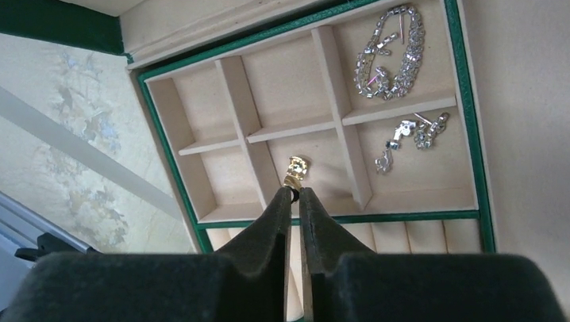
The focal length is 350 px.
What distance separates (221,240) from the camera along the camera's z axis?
0.647 ft

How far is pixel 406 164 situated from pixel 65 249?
0.389 metres

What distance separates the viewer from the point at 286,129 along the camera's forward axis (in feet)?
0.514

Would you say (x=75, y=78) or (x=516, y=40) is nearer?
(x=516, y=40)

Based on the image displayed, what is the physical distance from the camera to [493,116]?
12.7cm

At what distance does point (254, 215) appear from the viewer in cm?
18.0

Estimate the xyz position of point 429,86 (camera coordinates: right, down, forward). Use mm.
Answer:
(57, -29, 133)

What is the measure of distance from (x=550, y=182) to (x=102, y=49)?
0.202 meters

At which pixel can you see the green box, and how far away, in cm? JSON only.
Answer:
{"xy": [466, 97], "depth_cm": 11.5}

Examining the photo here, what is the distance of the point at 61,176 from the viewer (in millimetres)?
353

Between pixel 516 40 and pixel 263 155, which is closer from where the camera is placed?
pixel 516 40

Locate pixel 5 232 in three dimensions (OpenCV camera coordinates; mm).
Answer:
(-350, 90, 443)

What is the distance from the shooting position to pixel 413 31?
0.129 meters

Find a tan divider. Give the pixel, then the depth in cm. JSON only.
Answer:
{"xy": [261, 161], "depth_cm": 17.3}

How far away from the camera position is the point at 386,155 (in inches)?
5.98

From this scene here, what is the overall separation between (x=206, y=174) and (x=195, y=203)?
0.059 feet

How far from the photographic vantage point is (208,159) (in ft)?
0.649

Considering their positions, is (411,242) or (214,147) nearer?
(411,242)

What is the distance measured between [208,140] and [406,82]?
0.345 feet

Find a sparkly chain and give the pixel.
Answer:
(390,51)
